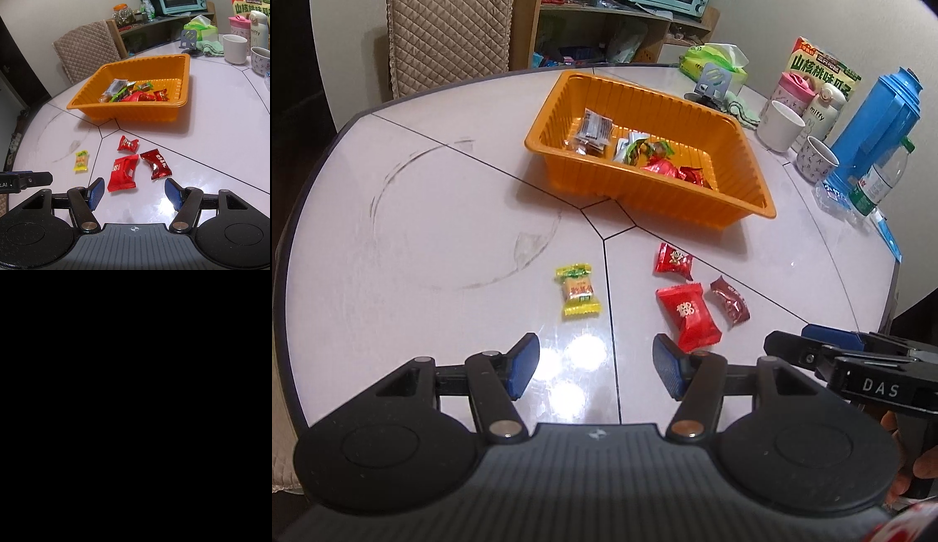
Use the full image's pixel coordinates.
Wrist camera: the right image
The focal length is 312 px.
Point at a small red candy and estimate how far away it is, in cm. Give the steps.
Location: (672, 262)
Edges: (656, 256), (691, 265)
Size in pixels = sqrt((691 - 656)**2 + (265 - 256)**2) = 36 px
Physical size ~ 3.6 cm
Depth = focal length * physical size / size in pixels = 312 * 3.6 / 36 = 31.2 cm
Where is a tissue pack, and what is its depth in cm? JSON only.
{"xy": [714, 58], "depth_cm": 57.4}
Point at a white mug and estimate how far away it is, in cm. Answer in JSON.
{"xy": [781, 125], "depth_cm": 47.9}
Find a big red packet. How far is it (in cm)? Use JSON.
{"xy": [688, 314], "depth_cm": 25.6}
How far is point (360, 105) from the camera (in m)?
0.88
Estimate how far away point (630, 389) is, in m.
0.24
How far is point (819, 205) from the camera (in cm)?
46.6
